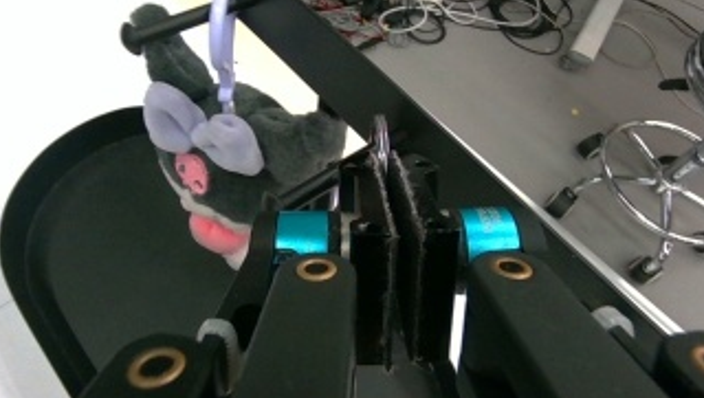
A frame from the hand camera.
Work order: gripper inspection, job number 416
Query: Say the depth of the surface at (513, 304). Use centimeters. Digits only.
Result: 6.3
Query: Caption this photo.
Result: A robot gripper reaches beside a plush keychain hanging from a black bar.
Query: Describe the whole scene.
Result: A black gripper with bright blue cylindrical parts is in the foreground, next to a grey plush toy hanging by a lilac strap. A black tray with a rounded end lies below the toy. Behind them, cables and the wheeled base of a chair or stool are on a grey floor.
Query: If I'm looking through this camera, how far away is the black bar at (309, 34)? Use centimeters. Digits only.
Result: 13.2
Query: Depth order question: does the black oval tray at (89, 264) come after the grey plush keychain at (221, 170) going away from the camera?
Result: Yes.
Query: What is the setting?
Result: It looks like an indoor workspace or lab with a grey floor.
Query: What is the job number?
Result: Job number 416
